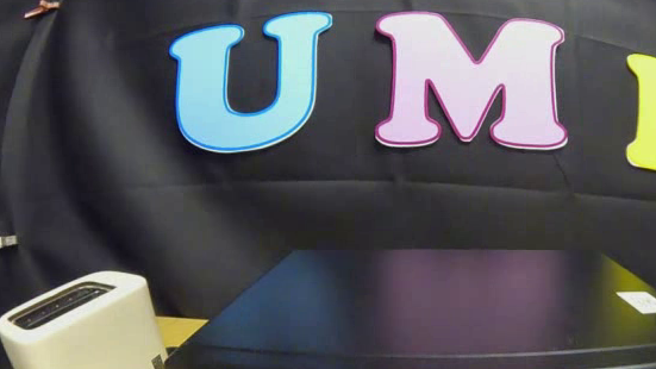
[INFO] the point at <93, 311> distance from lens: 14.0 inches
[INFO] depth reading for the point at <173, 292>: 30.4 inches
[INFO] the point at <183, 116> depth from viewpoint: 29.2 inches
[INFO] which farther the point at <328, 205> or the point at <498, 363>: the point at <328, 205>
